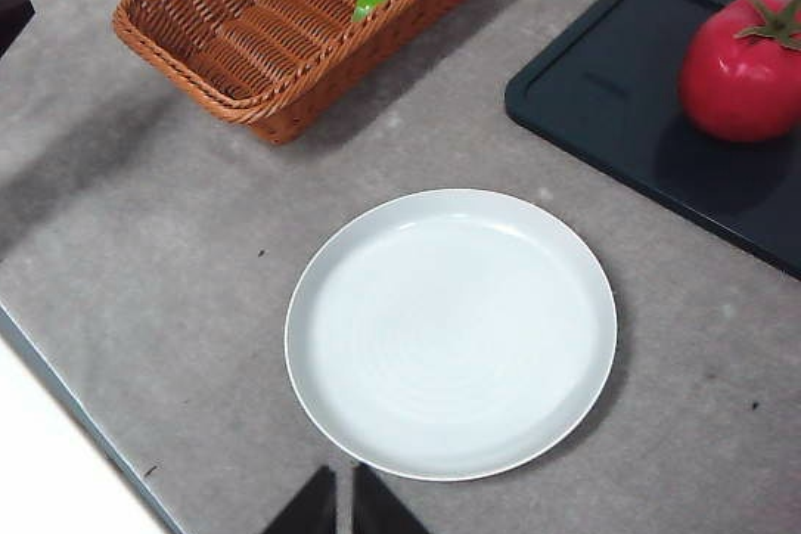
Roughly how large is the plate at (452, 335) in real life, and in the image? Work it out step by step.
Physical size ≈ 18.6 cm
Opposite edges: (285, 334), (615, 334)
Size in the image = 615 − 285 = 330 px
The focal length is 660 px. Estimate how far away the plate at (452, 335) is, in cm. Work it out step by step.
Distance = focal length × physical size / size in the image = 660 × 18.6 / 330 = 37.2 cm
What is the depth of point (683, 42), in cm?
44.9
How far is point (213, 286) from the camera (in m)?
0.45
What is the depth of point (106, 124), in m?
0.55
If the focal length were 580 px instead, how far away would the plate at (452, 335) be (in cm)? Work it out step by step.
Distance = focal length × physical size / size in the image = 580 × 18.6 / 330 = 32.7 cm
